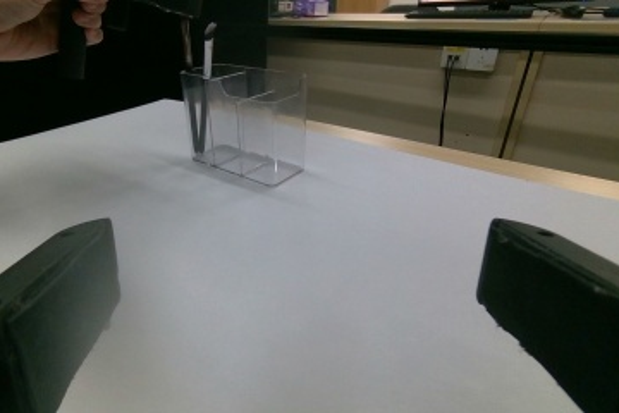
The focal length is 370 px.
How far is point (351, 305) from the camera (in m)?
0.231
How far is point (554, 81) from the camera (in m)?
1.169
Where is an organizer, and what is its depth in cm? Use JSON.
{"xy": [243, 104], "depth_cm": 34.9}
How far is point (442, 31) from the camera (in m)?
0.968
